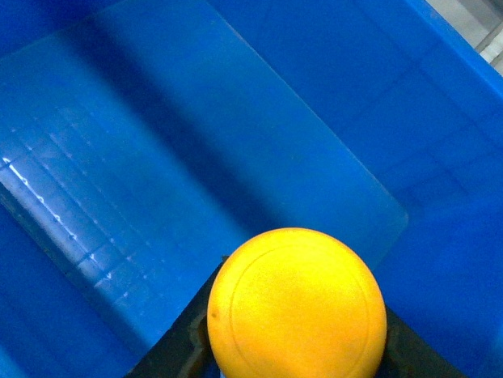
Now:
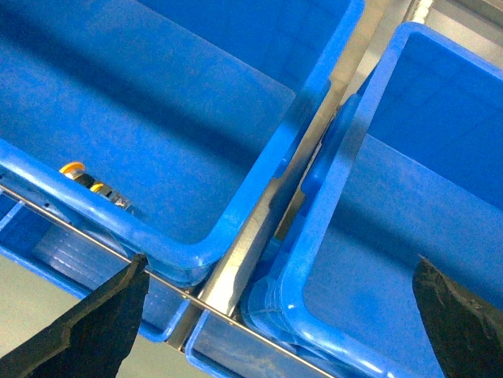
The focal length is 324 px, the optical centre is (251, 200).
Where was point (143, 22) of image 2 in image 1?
[252, 75]
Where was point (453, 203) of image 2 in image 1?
out of view
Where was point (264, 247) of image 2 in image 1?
out of view
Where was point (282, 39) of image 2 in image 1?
[427, 163]
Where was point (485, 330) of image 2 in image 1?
on the gripper
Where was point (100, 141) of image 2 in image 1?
[163, 226]
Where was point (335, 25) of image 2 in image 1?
out of view
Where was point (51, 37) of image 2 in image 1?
[140, 71]
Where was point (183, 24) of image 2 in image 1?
[298, 91]
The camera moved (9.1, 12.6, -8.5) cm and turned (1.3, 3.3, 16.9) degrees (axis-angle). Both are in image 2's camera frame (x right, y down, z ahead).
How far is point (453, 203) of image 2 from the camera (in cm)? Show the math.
In image 1: out of view, so can't triangulate
Depth ≈ 46.2 cm
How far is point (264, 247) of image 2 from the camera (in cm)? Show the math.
In image 1: out of view, so can't triangulate
Depth ≈ 34.5 cm
